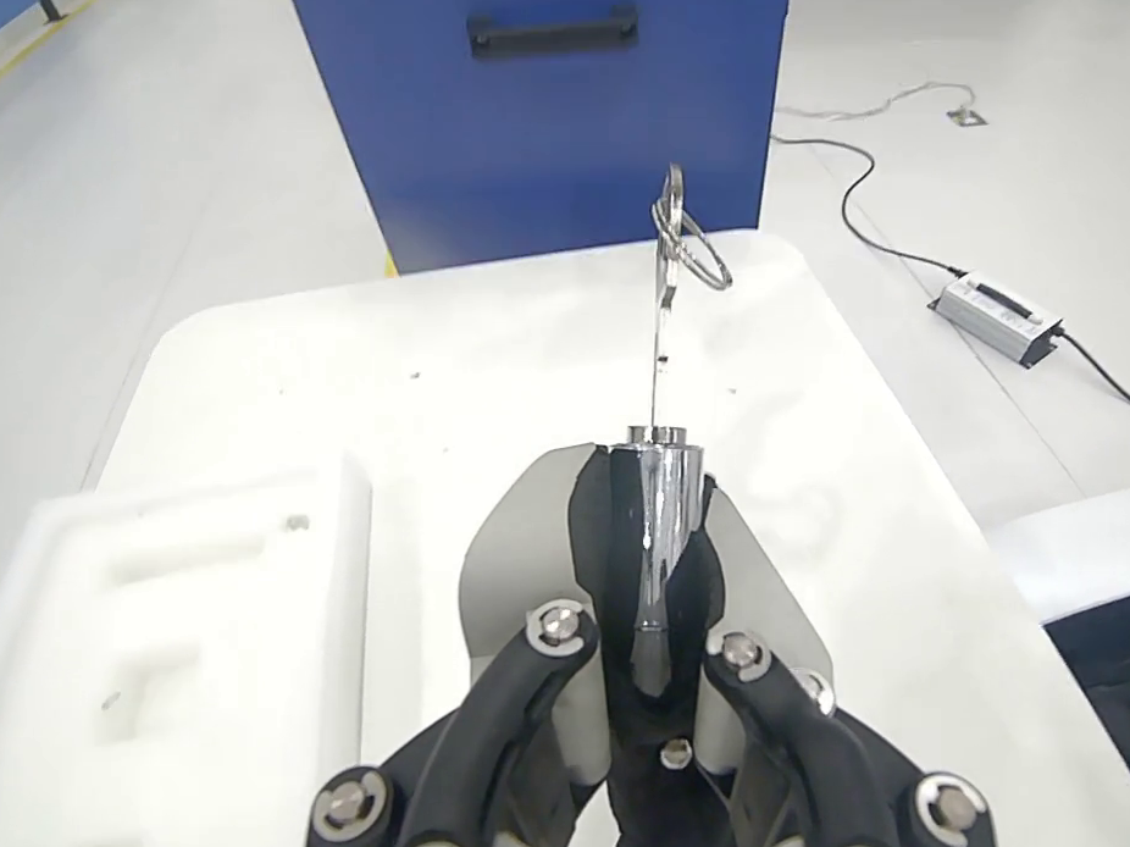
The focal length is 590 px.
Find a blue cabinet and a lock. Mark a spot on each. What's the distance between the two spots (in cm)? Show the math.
Blue cabinet: at (538, 106), depth ≈ 51.5 cm
Lock: at (663, 514), depth ≈ 10.5 cm
Gap across the image ≈ 37.4 cm
Depth gap = 51.5 - 10.5 = 41.0 cm
Straight-line distance = √(gap across the image² + depth gap²) = √(37.4² + 41.0²) = 55.5 cm
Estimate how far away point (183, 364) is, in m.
0.486
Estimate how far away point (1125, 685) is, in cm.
61.4
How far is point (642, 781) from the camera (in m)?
0.106
